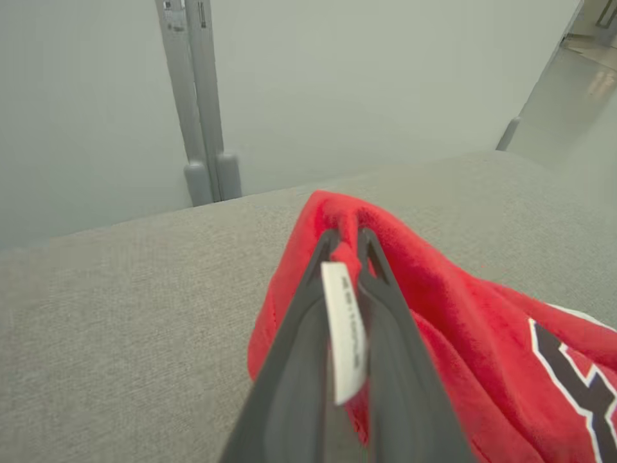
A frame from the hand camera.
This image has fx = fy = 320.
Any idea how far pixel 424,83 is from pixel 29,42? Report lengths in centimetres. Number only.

73.2

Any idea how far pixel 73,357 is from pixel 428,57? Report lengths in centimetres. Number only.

80.1

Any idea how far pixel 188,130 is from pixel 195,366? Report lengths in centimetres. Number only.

47.5

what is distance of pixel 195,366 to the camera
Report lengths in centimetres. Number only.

22.8

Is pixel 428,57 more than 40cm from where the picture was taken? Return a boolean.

True

